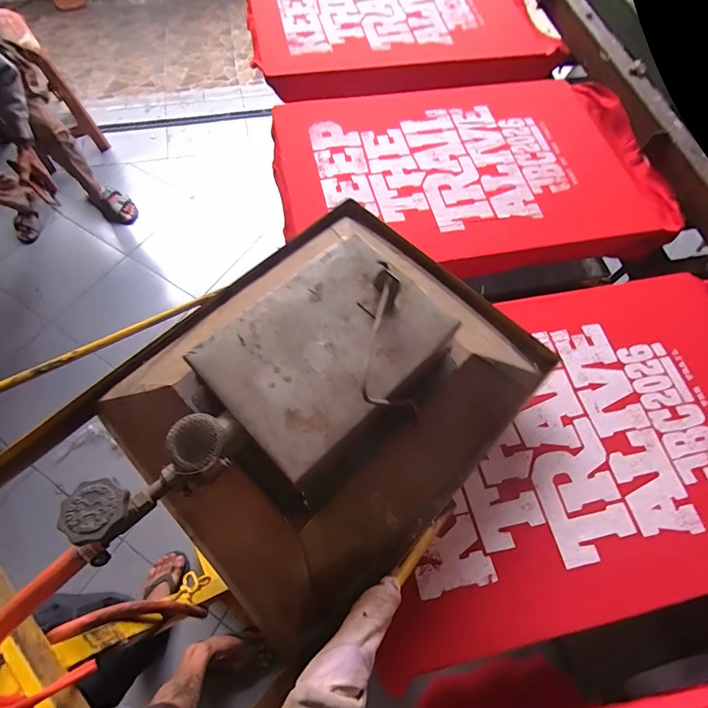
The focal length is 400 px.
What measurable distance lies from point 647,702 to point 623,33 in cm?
116.6

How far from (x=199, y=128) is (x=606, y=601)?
219.5cm

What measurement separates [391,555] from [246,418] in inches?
8.43

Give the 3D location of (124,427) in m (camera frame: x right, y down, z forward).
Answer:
(-0.264, 0.085, 0.460)

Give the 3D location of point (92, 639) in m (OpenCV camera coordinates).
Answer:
(-0.295, 0.324, 0.451)

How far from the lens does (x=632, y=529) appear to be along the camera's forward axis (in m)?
0.465

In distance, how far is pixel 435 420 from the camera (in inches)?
16.35

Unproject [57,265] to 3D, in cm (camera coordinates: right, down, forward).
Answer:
(-115.1, -34.3, 154.9)

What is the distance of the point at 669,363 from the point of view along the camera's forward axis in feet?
1.809

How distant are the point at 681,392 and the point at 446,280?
34.7cm

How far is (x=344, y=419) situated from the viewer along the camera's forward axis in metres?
0.328

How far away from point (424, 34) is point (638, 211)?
21.91 inches

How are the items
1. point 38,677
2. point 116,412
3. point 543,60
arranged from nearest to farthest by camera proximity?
point 38,677 → point 116,412 → point 543,60

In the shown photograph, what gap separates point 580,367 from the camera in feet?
1.801

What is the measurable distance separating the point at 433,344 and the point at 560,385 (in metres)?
0.270

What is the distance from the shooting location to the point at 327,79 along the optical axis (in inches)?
31.43

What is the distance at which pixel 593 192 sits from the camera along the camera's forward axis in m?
0.666

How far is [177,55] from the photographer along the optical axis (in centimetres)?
200.7

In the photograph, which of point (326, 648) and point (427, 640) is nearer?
point (326, 648)

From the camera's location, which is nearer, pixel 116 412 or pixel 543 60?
pixel 116 412

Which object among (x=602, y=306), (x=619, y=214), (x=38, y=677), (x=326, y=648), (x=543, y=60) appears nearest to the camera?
(x=326, y=648)

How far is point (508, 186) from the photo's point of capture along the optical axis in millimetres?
671

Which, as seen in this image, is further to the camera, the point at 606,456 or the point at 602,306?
the point at 602,306
